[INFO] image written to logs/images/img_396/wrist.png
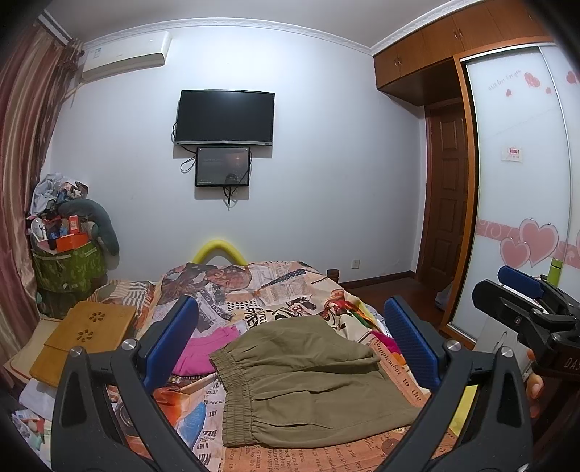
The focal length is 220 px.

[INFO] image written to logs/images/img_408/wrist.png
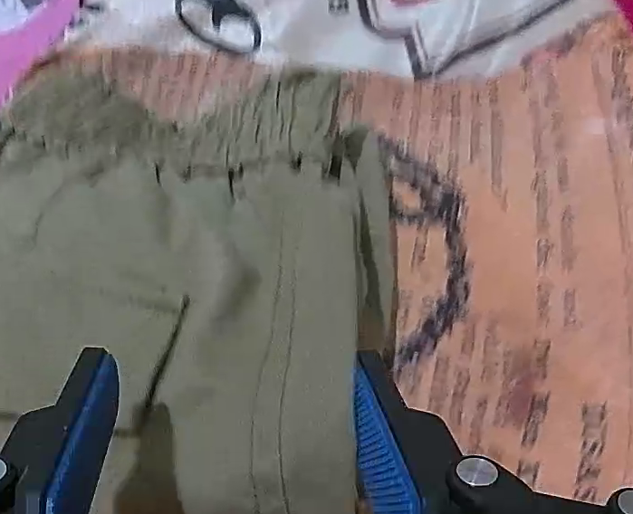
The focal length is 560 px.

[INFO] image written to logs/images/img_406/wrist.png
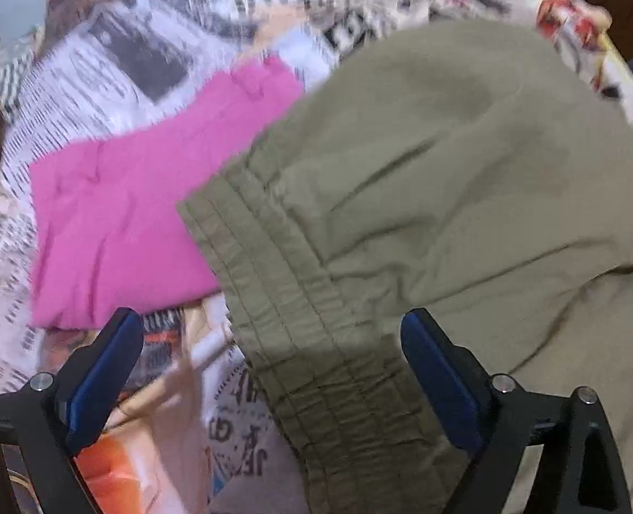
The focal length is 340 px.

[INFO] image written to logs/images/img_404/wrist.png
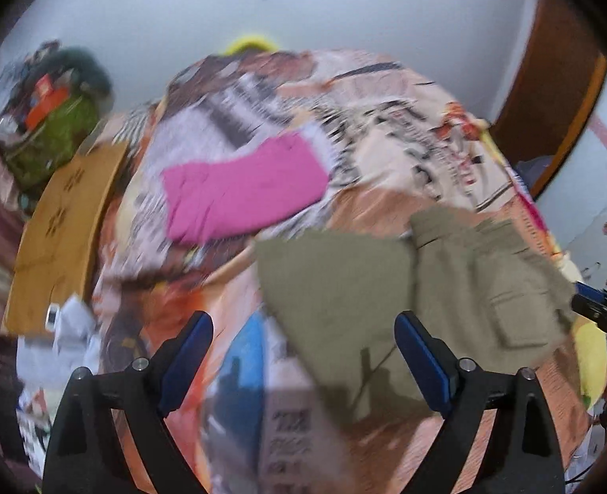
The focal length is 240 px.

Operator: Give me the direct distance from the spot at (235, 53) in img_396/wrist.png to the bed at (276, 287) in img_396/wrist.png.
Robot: I get 183 centimeters.
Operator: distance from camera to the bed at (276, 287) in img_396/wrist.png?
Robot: Its depth is about 89 centimeters.
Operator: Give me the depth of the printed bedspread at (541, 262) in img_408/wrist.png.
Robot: 22 centimeters, roughly.
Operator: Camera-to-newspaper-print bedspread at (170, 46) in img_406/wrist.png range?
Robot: Around 30 centimeters.
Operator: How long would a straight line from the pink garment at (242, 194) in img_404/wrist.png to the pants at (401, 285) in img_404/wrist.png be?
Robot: Somewhere around 26 centimeters.
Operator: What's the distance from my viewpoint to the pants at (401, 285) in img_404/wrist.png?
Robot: 19 centimeters or so.
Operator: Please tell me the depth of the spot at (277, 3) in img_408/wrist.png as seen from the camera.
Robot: The spot at (277, 3) in img_408/wrist.png sits about 32 centimeters away.
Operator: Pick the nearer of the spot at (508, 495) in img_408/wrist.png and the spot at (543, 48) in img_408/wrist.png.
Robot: The spot at (508, 495) in img_408/wrist.png, it seems.
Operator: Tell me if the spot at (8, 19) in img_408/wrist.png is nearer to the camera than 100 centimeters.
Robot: yep
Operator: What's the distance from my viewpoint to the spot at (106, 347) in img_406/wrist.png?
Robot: It's 8 centimeters away.
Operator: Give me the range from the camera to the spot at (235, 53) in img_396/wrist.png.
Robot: Depth: 137 centimeters.
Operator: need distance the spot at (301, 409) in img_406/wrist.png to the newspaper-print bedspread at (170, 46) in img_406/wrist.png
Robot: About 38 centimeters apart.
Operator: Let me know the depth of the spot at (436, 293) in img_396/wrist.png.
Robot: That's 191 centimeters.
